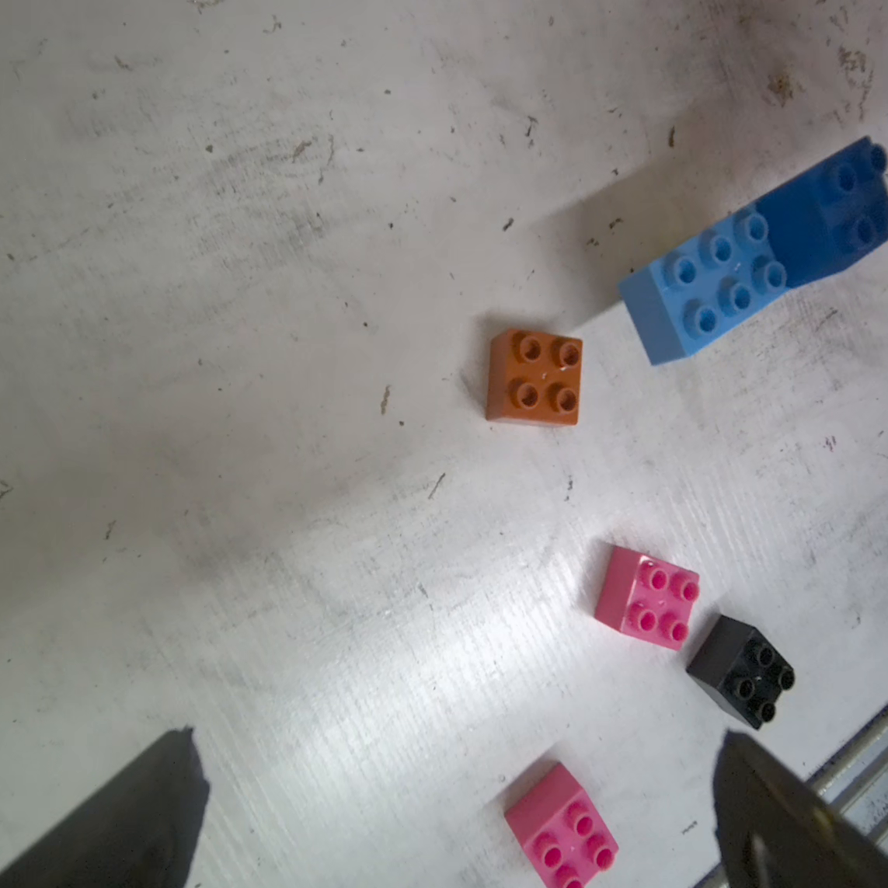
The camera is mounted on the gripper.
### So, are my fingers currently left of the orange brick at (534, 360)? Write 1 for yes and 0 for no.
1

### Assuming the gripper stays put, which way should the pink lego brick at (565, 840) be moved to align with it? Answer left or right.
Left.

### Which way in the image, up or down, should the robot move the pink lego brick at (565, 840) to put it at the orange brick at (534, 360)?
Up.

